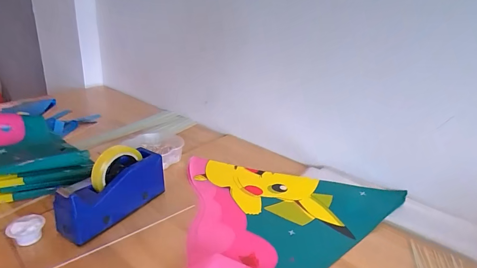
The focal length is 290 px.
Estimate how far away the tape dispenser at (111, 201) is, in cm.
55.7
